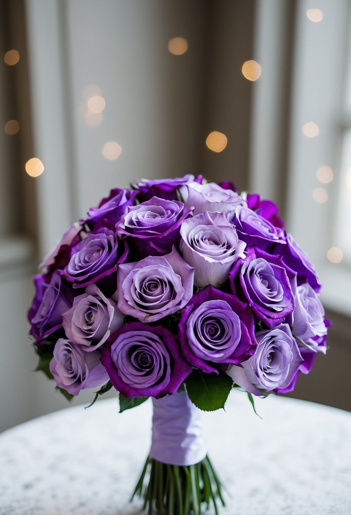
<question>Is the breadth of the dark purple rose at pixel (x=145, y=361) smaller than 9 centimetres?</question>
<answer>yep</answer>
